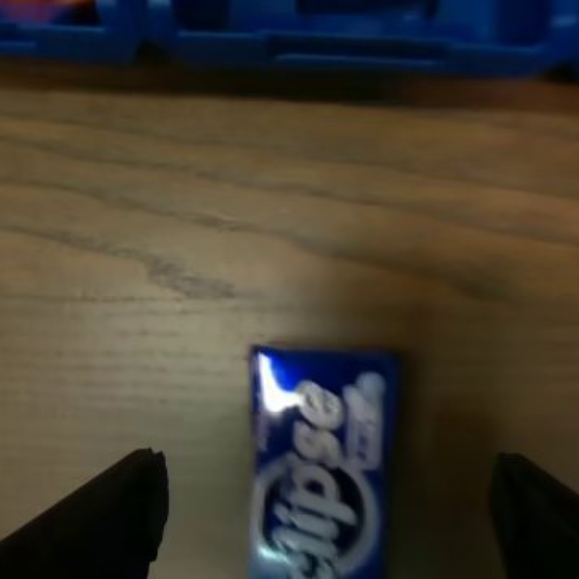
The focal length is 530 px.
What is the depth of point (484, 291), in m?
0.150
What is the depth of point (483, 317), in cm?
14.9
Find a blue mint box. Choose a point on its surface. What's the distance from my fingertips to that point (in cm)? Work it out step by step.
Where the fingertips would meet: at (336, 456), depth ≈ 9.9 cm
Blue mint box: at (325, 391), depth ≈ 12.5 cm
Ahead = object depth − fingertip depth = 12.5 − 9.9 = 2.6 cm
Right of the fingertips ≈ -0.2 cm
Down from the fingertips ≈ -0.8 cm
Total distance = √(ahead² + right² + down²) = √(2.6² + (-0.2)² + (-0.8)²) = 2.7 cm
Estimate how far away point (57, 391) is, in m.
0.151
